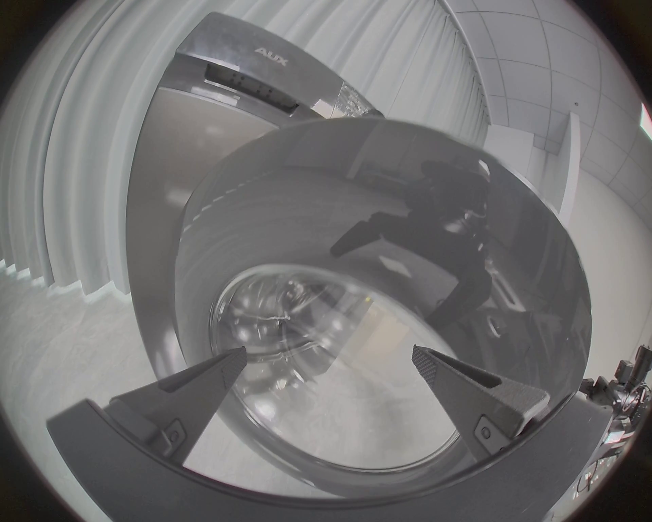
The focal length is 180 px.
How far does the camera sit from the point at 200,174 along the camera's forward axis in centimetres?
17.1

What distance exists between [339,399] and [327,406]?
6.8 centimetres

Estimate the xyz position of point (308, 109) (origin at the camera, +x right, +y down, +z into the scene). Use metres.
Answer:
(-0.021, -0.197, 0.186)

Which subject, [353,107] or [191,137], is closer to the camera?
[191,137]

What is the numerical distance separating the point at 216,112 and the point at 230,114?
0.65 inches

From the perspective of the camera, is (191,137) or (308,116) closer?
(191,137)

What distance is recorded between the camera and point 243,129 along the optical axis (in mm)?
170

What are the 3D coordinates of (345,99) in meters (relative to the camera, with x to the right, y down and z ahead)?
(0.030, -0.240, 0.205)

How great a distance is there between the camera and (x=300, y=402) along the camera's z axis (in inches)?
20.98

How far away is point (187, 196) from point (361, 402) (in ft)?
2.85

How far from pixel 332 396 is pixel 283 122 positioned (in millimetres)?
838

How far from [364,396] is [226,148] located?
91.4 cm

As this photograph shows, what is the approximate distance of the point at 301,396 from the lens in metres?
0.56

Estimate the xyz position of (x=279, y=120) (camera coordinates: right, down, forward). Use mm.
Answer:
(-57, -176, 183)

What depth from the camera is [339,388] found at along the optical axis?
65.0 cm

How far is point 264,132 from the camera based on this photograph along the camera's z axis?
18.3 cm

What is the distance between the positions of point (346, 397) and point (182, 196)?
82.5 centimetres

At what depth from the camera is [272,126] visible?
0.18 metres

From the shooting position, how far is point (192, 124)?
0.14 meters

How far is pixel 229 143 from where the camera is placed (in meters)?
0.17
